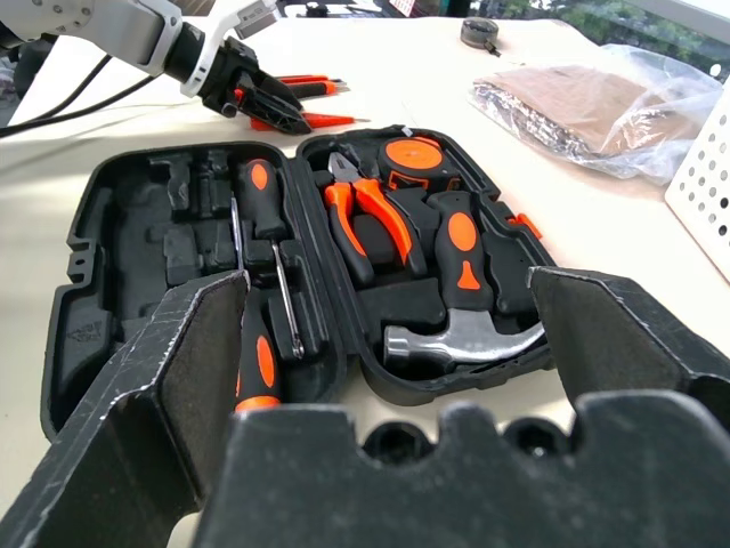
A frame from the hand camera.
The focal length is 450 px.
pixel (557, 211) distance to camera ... 0.40 m
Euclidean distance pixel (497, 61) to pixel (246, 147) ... 0.46 m
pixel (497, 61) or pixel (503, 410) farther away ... pixel (497, 61)
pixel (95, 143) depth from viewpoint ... 0.40 m
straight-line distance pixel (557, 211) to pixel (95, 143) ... 0.42 m
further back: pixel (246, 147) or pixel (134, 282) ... pixel (246, 147)
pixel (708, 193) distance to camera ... 0.36 m
